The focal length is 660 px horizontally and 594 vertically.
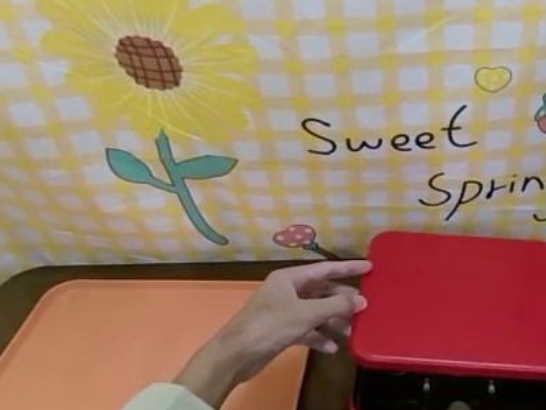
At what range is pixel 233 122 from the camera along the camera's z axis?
2.056ft

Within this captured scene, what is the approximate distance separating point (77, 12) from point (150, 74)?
74 mm

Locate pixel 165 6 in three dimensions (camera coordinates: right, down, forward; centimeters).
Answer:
(-8.0, -17.1, 54.7)

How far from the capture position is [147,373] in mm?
630

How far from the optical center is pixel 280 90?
585mm

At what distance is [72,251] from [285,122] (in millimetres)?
365

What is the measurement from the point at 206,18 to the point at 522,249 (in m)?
0.356

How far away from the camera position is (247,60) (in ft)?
1.855

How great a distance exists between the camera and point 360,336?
1.715ft

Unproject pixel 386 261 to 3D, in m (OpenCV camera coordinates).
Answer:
(0.103, 0.058, 0.597)

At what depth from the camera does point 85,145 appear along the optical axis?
690mm

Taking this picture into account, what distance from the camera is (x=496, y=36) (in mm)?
524

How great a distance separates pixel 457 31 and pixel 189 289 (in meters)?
0.386

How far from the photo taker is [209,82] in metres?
0.595

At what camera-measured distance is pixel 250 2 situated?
0.523 metres

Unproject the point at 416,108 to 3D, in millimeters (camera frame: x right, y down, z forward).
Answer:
(128, -97, 586)
